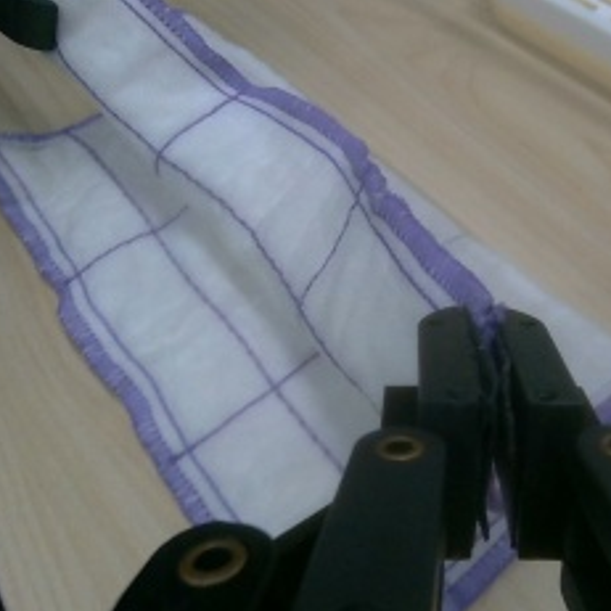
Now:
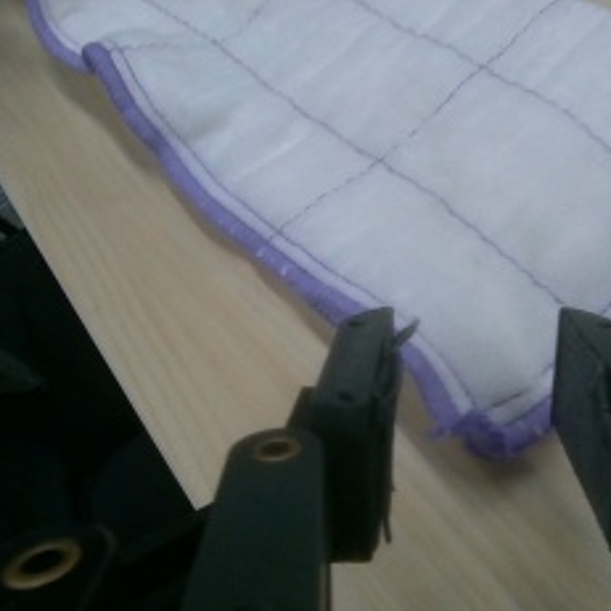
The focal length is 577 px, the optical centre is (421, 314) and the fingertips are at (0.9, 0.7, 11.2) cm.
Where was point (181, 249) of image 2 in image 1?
[84, 452]
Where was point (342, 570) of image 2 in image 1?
out of view
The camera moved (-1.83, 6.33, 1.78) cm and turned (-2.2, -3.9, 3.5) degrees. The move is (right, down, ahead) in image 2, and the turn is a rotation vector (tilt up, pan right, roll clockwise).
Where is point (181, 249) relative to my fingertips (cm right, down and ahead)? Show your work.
Match in image 1: (84, 452)
Lens distortion: small
With the camera's turn undone = (84, 452) rotated by (2.2, 3.9, -3.5) degrees = (145, 443)
Disparity in y = 443 - 249 = 194 px
Pixels from centre = 443 - 314 = 129 px
Depth = (focal length * move down - pixels from centre * move ahead) / disparity = (577 * 6.33 - 129 * 1.78) / 194 = (3652.41 - 229.62) / 194 = 3422.79 / 194 = 17.6 cm
Right of the camera = (x - centre x) * depth / focal length = (181 - 421) * 17.6 / 577 = -7.3 cm
Down from the camera = (y - centre y) * depth / focal length = (249 - 314) * 17.6 / 577 = -2.0 cm
From the fingertips = (right, down, depth) - fingertips = (-7.3, -2.0, 17.6) - (0.9, 0.7, 11.2) = (-8.2, -2.7, 6.4) cm
Between the fingers? no
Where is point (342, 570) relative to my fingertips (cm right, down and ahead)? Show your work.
Match in image 1: out of view, so can't triangulate
Depth: about 12.5 cm
Right of the camera = (x - centre x) * depth / focal length = (342 - 421) * 12.5 / 577 = -1.7 cm
Down from the camera = (y - centre y) * depth / focal length = (570 - 314) * 12.5 / 577 = 5.5 cm
From the fingertips = (right, down, depth) - fingertips = (-1.7, 5.5, 12.5) - (0.9, 0.7, 11.2) = (-2.6, 4.8, 1.3) cm
Between the fingers? no
